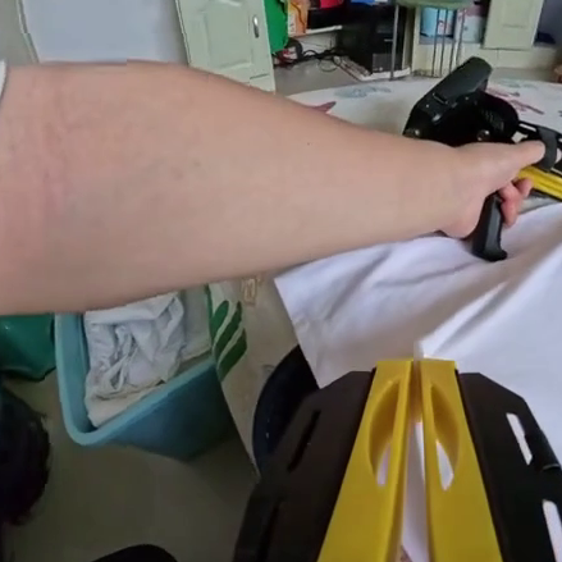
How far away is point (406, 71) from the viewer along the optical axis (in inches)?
125.35

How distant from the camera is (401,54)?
3.099 metres

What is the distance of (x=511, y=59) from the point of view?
3149 millimetres

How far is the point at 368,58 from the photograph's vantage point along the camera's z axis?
10.432 ft

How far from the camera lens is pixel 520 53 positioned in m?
3.102

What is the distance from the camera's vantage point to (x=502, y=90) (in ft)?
2.407
